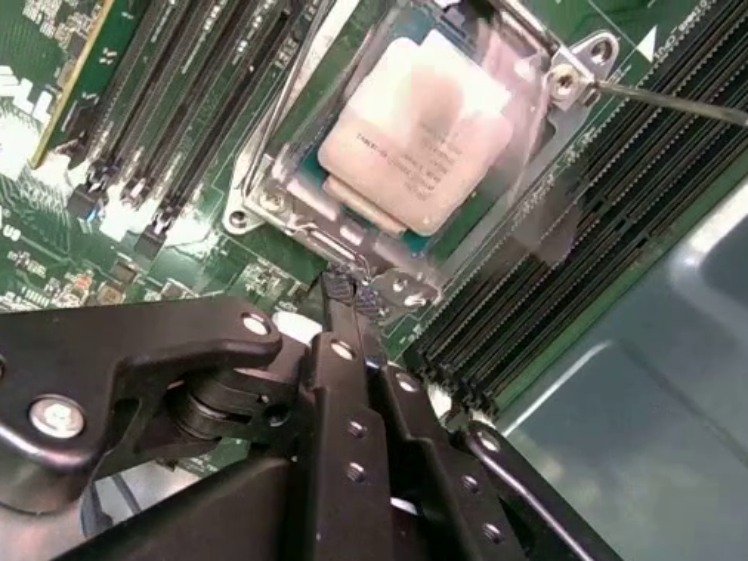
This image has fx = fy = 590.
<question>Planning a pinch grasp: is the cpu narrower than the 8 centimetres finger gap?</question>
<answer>Yes.</answer>
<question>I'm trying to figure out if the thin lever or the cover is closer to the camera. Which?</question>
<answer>The thin lever.</answer>
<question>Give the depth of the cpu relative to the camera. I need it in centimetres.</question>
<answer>Roughly 15.7 centimetres.</answer>
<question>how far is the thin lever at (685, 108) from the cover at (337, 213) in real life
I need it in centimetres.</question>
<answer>Roughly 8.6 centimetres.</answer>
